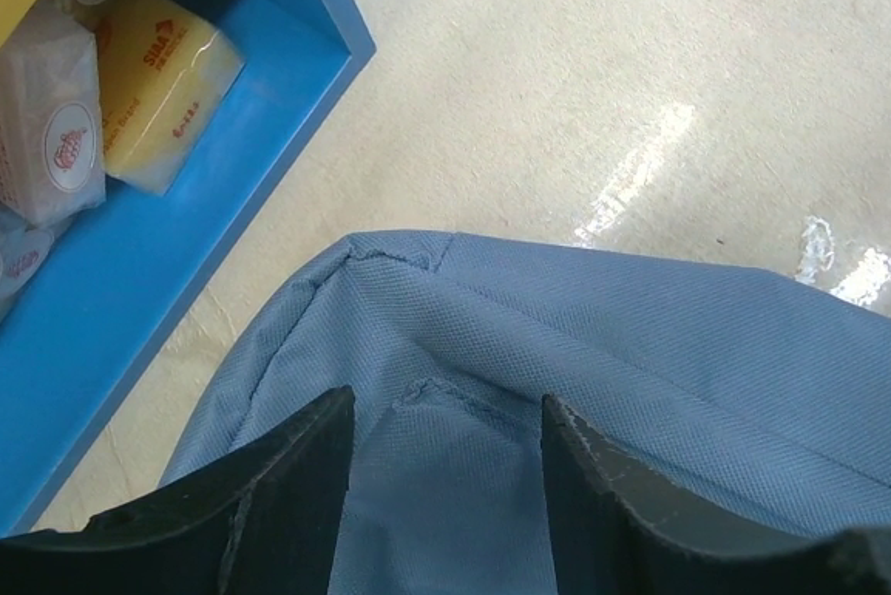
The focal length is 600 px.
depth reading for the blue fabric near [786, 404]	16.1 cm
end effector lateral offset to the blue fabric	9.1 cm right
